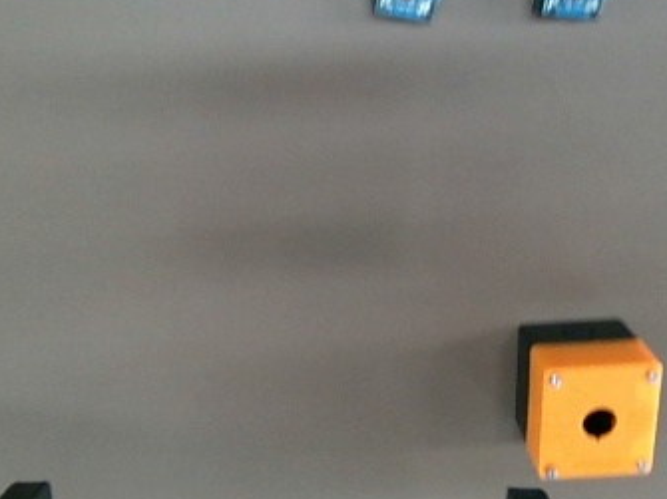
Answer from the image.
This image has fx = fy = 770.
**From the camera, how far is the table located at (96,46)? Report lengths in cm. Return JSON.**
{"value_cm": 44.5}

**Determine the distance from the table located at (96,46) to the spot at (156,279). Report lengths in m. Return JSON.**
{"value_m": 0.149}

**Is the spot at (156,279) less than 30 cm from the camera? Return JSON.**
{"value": false}

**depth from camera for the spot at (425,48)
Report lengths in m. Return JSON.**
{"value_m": 0.450}

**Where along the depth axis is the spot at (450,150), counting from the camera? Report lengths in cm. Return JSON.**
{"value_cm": 47.2}

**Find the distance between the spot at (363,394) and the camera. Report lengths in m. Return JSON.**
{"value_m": 0.533}

